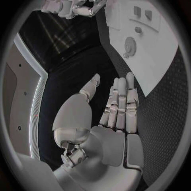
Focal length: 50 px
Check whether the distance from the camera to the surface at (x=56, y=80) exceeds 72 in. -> no
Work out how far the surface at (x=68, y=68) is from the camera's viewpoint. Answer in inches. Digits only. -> 48
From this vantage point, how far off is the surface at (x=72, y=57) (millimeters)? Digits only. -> 1365
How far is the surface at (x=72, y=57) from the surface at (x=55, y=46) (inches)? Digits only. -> 22
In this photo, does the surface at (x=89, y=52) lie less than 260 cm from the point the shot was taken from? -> yes
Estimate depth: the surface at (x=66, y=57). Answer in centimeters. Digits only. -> 131
